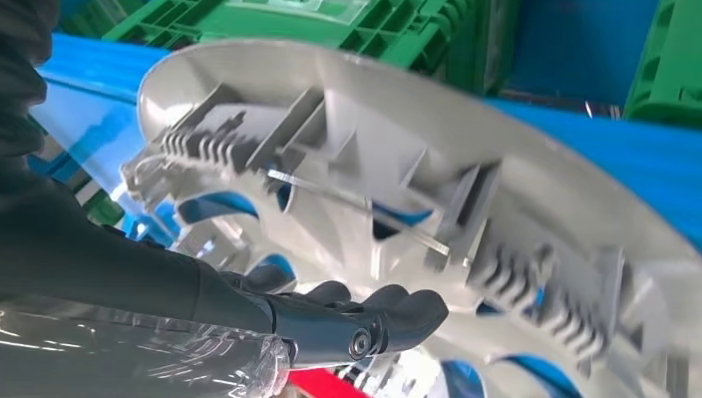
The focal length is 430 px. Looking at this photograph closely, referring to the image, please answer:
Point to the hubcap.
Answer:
[468,225]

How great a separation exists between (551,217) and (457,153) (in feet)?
0.15

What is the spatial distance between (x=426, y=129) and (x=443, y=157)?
1.4 cm

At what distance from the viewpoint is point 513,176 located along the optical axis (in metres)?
0.17

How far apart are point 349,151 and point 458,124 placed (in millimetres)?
44

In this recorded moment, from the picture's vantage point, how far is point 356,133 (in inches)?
7.00

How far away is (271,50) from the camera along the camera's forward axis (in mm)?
182

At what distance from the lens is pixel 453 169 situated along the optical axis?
17.5 centimetres

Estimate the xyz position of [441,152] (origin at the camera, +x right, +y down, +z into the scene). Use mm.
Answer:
(36, -19, 174)

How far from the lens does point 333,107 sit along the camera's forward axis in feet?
0.59

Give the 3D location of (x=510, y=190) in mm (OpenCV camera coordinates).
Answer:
(62, -4, 171)

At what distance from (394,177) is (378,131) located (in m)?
0.02

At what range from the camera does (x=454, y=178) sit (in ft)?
0.57

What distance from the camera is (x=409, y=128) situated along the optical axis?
174 millimetres

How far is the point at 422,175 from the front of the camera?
6.86 inches
